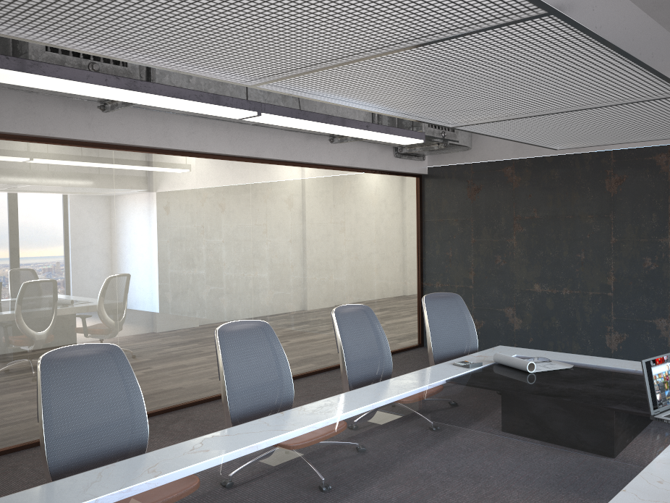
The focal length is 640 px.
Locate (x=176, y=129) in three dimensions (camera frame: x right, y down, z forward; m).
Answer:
(-1.46, -1.12, 5.88)

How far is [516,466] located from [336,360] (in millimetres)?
5361

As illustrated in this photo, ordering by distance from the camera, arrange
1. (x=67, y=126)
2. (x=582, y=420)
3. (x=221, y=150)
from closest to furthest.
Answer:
(x=582, y=420)
(x=67, y=126)
(x=221, y=150)

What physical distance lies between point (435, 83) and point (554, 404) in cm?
175

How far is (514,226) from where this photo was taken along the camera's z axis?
321 inches

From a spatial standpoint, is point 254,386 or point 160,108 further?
point 160,108

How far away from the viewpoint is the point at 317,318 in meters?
7.52

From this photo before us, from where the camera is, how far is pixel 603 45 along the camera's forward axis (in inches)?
90.9

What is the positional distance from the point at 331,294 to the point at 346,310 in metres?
3.43

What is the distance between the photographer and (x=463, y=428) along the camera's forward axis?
116 inches

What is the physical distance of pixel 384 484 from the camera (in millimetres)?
2320

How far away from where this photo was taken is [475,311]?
857 cm

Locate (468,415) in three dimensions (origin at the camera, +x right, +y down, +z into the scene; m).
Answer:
(0.66, 0.81, 3.16)

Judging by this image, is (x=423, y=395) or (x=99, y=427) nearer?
(x=99, y=427)

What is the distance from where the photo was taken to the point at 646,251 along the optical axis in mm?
7133

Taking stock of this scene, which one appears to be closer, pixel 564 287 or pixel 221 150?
pixel 221 150

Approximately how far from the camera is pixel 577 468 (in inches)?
96.3

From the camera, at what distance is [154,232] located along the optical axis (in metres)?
5.86

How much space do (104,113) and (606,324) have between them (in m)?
5.84

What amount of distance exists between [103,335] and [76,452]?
2913 mm

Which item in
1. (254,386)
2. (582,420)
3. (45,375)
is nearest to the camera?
(45,375)

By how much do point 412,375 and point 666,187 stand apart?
14.8 ft

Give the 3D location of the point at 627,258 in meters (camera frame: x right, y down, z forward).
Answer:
(3.31, 0.07, 7.27)
